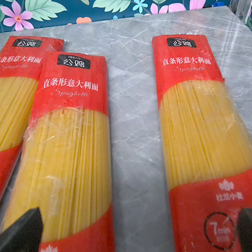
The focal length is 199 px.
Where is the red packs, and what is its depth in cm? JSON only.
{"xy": [68, 129], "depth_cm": 19.2}
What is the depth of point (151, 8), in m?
0.435
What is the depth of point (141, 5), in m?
0.427
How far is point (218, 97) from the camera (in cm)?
21.3
